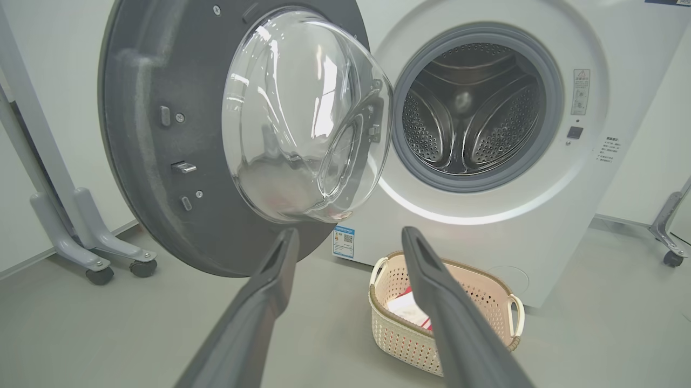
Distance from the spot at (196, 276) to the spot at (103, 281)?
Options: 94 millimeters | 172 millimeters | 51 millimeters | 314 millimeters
172 millimeters

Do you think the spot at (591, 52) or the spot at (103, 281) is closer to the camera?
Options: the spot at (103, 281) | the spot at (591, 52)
the spot at (591, 52)

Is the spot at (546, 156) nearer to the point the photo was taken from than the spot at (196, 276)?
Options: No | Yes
Yes

